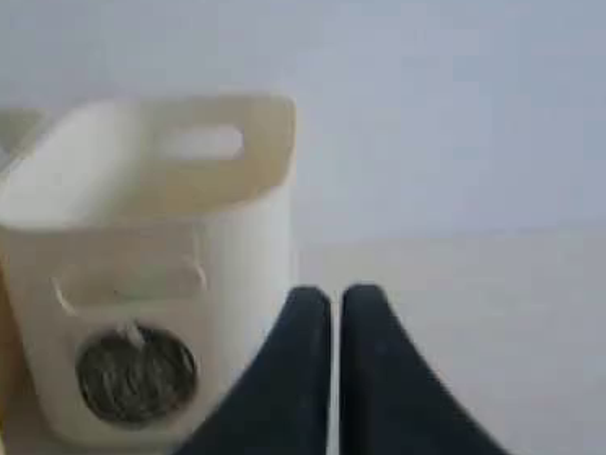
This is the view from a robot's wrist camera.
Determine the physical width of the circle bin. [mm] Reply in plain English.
165 mm
